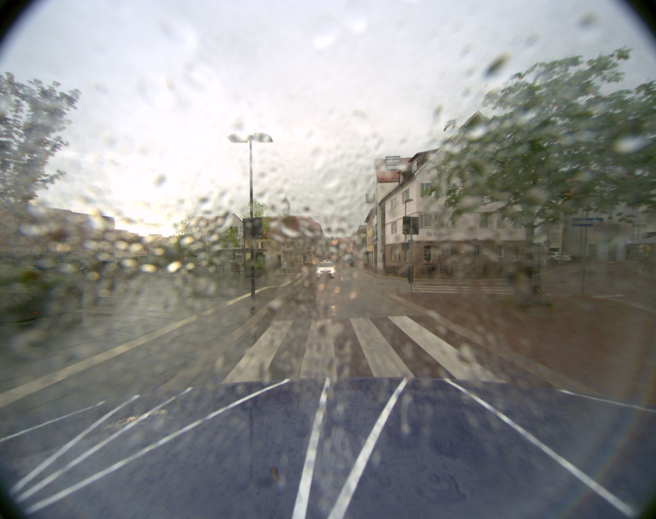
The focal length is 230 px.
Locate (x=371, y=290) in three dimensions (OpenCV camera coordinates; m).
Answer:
(2.41, 1.62, 13.22)

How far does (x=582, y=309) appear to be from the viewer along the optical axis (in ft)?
22.9

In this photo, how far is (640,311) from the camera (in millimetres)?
6793

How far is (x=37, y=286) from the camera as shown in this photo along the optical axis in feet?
18.9

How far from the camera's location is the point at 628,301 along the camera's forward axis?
814cm

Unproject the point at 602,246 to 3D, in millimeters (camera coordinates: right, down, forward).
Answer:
(40442, -2221, 34105)

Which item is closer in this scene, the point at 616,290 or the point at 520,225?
the point at 520,225

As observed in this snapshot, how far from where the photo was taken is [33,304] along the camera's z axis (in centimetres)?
565

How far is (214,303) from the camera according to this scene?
8.96 metres

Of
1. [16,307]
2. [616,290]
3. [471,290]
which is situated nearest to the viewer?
[16,307]

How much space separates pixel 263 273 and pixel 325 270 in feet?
19.7

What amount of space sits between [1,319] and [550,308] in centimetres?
1369

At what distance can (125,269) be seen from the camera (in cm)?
3687

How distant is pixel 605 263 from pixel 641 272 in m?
18.7

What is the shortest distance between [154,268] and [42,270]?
13.7m

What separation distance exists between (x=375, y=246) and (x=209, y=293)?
28.2 meters

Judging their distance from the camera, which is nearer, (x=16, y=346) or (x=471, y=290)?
(x=16, y=346)

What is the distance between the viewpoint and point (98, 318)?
21.8ft

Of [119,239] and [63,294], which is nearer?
[63,294]

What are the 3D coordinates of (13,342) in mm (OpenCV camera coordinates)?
(-6433, 1626, 4693)

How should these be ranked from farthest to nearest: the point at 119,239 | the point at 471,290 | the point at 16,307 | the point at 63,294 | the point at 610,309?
the point at 119,239 → the point at 471,290 → the point at 610,309 → the point at 63,294 → the point at 16,307

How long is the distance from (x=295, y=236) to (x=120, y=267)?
1120 inches

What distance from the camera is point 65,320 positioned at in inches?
252
